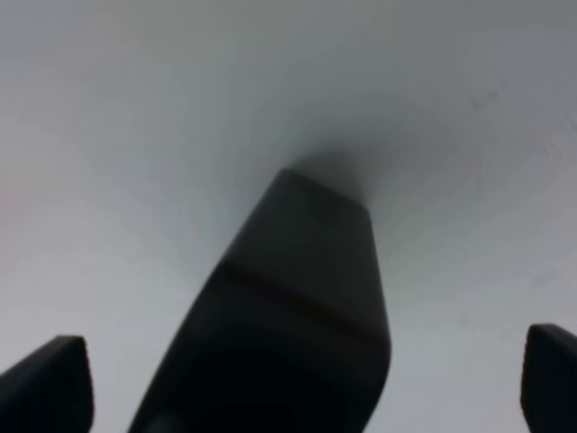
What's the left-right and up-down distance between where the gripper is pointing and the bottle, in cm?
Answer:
0.2 centimeters to the left and 2.6 centimeters up
